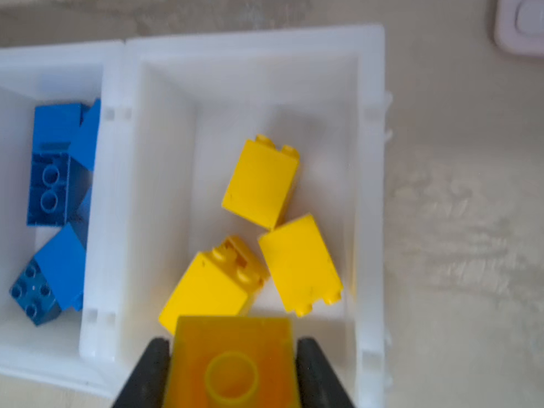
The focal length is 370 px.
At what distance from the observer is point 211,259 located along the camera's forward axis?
189 mm

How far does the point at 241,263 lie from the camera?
0.696 feet

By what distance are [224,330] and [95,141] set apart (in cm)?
18.2

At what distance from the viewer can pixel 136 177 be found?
0.566 feet

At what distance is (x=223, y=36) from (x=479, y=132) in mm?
153

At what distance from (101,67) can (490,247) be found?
226 mm

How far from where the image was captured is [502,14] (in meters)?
0.21

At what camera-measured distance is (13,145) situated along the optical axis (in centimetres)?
23.6

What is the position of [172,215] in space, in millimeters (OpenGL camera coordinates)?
(-59, -6, -217)

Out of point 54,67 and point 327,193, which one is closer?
point 54,67

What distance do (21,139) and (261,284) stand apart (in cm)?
19.0

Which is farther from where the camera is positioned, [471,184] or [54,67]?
[471,184]

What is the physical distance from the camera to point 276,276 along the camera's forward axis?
205mm

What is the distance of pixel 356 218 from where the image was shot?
0.15m

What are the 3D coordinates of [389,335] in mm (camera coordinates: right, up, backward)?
(64, -67, -229)

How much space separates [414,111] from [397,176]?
37mm

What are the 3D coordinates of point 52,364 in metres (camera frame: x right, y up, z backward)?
(-0.127, -0.086, -0.216)

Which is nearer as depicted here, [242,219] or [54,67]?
[54,67]

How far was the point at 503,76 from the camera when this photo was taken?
21.8 cm

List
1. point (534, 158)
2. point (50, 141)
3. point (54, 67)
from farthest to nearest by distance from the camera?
point (50, 141) > point (534, 158) > point (54, 67)

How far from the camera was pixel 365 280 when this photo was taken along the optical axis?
154 millimetres

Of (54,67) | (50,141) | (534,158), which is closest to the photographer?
(54,67)

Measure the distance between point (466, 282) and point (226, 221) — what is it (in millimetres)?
138
